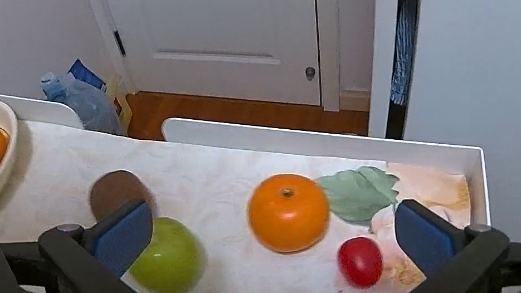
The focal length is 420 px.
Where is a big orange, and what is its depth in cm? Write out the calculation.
Location: (288, 209)
Edges: (248, 213), (329, 213)
Apparent size = 329 − 248 = 81 px
Physical size ≈ 5.6 cm
Distance = focal length × physical size / apparent size = 420 × 5.6 / 81 = 29.0 cm
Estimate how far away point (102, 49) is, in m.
1.53
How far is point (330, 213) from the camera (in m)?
0.31
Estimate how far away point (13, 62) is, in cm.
108.9
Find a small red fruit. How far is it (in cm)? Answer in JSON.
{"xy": [359, 257], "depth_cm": 25.7}
